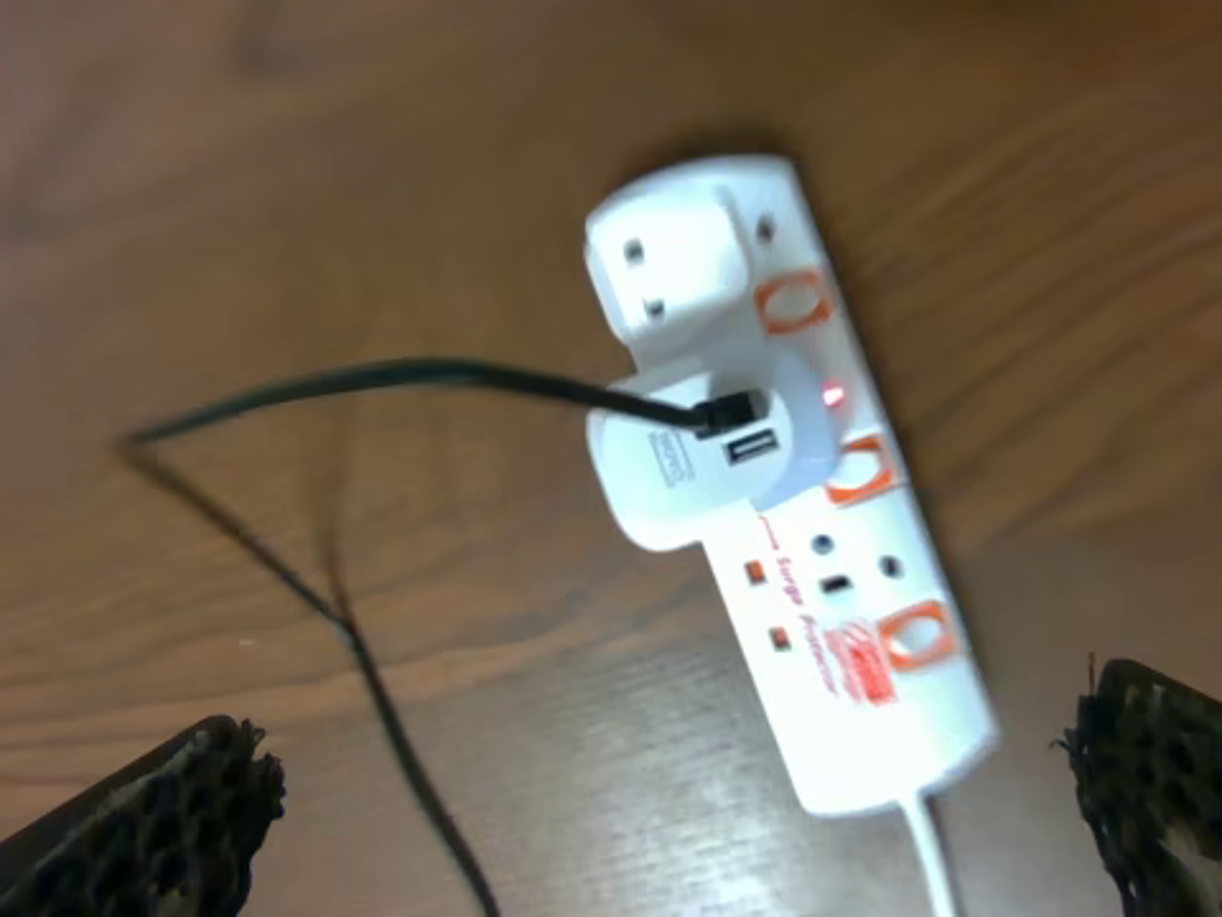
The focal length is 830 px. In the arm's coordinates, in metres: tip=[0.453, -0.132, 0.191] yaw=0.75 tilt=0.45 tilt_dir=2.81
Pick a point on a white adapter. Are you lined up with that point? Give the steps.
White adapter: at (785, 492)
Spot straight below the gripper: (763, 550)
Gap right in the picture ≈ 0.008 m
Gap up in the picture ≈ 0.021 m
Picture right, in the arm's axes = (cos(yaw), sin(yaw)) = (cos(0.75), sin(0.75)) = (0.732, 0.682)
Picture up, in the arm's axes = (-sin(yaw), cos(yaw)) = (-0.682, 0.732)
Move = gap right × picture right + gap up × picture up = 0.008 × (0.732, 0.682) + 0.021 × (-0.682, 0.732) = (-0.008, 0.021) m
New position = tip + move = (0.453, -0.132) + (-0.008, 0.021) = (0.445, -0.111) m
Distance to move = √((-0.008)² + 0.021²) = 0.022 m
Lined up (within 0.02 m)? 0.022 ≥ 0.02, so no
